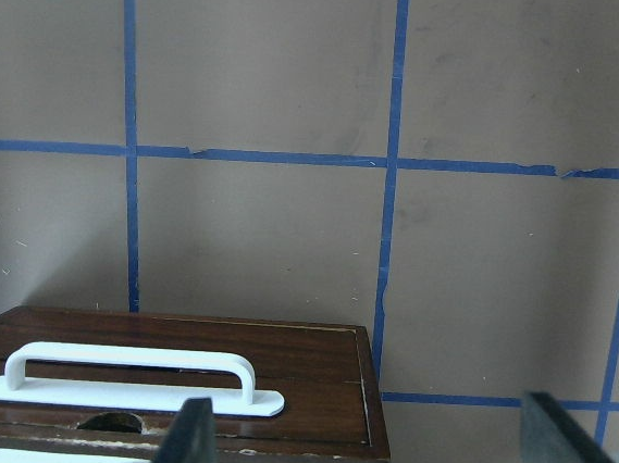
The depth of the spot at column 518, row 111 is 454 millimetres.
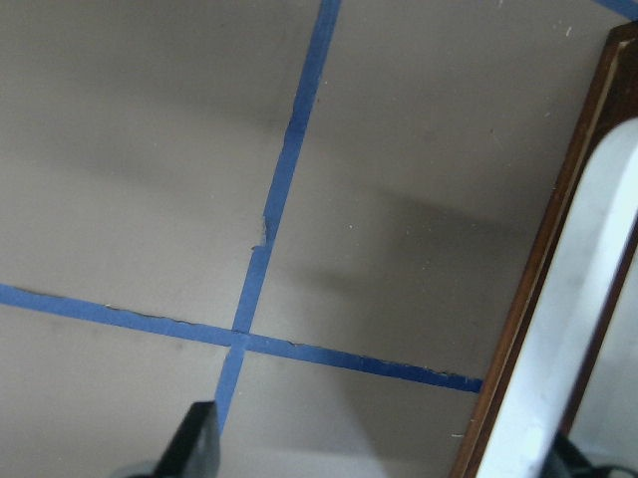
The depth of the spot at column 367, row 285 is 268 millimetres.
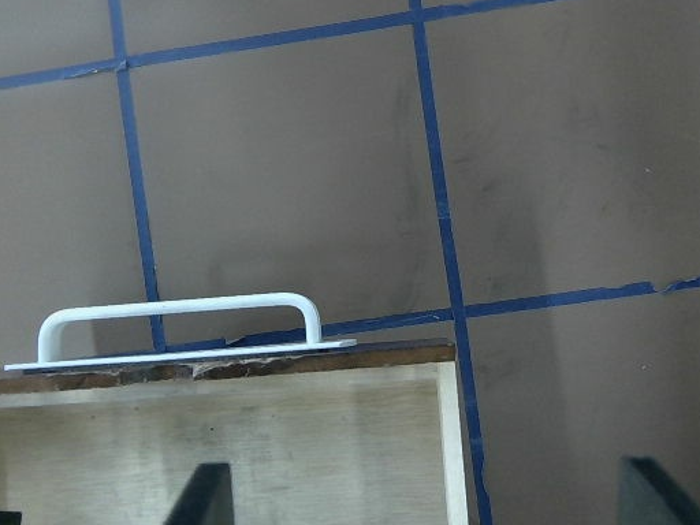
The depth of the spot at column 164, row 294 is 529 millimetres.
